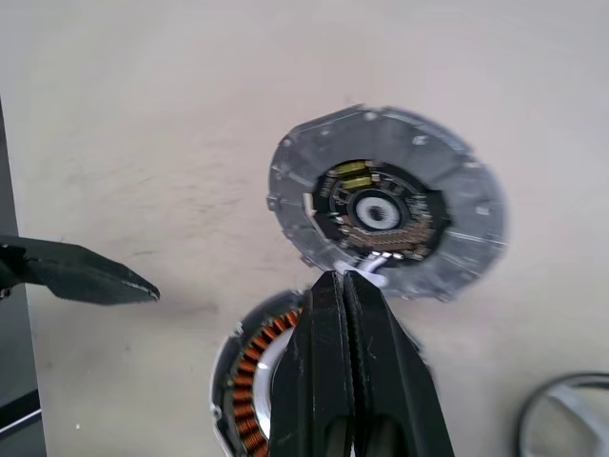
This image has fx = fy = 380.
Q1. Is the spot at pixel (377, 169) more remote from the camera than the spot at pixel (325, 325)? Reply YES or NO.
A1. YES

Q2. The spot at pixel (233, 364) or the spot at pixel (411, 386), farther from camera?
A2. the spot at pixel (233, 364)

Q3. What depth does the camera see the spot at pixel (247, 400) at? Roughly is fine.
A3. Maybe 6 in.

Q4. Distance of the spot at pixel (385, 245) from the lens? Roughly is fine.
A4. The spot at pixel (385, 245) sits about 6 in away.

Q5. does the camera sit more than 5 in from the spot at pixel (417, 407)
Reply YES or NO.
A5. NO

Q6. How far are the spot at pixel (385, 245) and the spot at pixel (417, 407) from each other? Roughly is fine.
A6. Estimated: 4 in.

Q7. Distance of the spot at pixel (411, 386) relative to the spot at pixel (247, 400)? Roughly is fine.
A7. 4 in or so.

